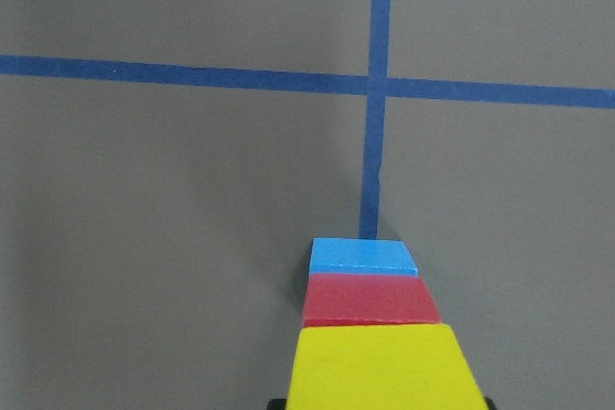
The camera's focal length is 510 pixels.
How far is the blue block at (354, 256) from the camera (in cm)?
24.5
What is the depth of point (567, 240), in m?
0.278
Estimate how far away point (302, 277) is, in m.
0.277
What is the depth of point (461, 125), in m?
0.272
